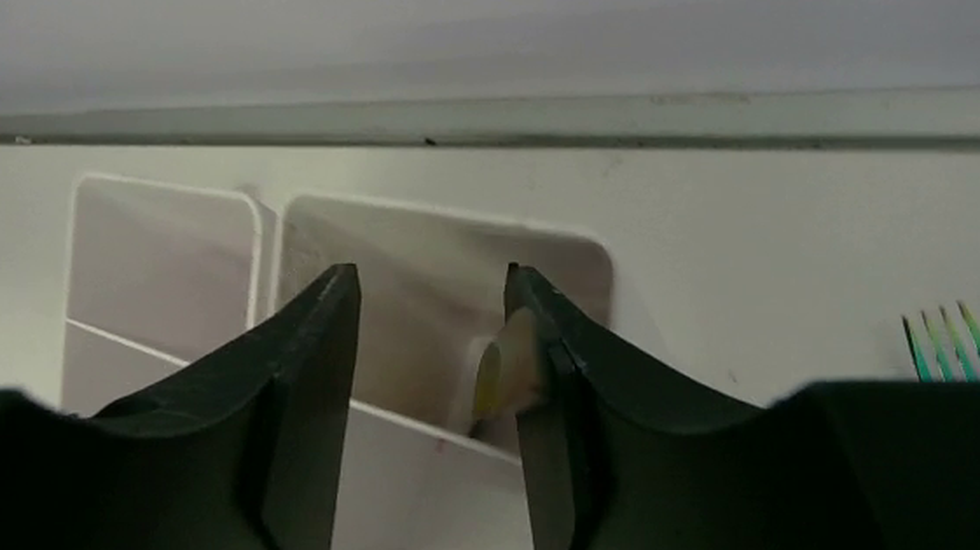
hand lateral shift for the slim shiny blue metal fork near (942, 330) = 6.5in right
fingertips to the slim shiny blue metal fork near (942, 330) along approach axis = 1.1in
